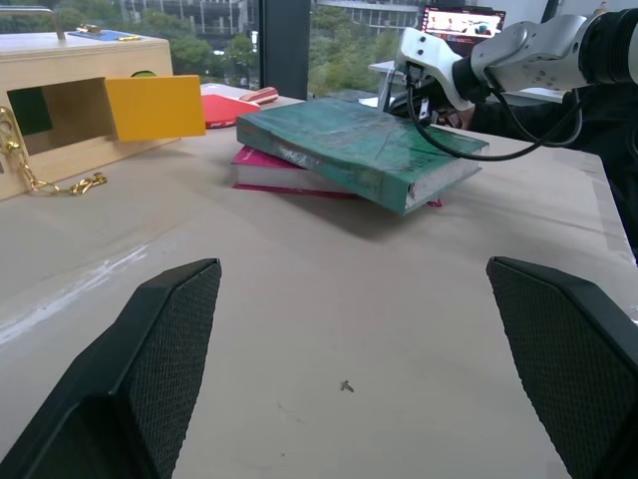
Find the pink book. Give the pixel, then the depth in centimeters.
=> (283,176), 42 cm
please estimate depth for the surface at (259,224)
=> 37 cm
